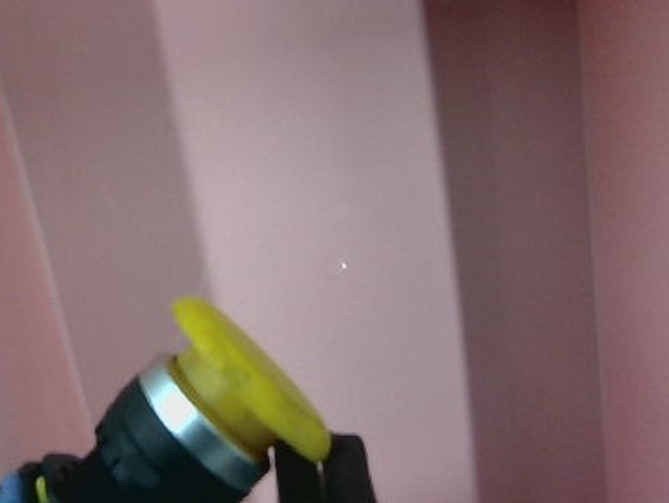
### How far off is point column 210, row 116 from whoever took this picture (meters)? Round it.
0.29 meters.

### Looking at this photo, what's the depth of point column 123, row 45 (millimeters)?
278 millimeters.

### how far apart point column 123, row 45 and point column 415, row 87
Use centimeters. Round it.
11 centimeters.

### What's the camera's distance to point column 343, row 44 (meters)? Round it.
0.30 meters.

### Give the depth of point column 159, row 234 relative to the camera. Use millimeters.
302 millimeters.

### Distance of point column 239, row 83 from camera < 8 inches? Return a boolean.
False

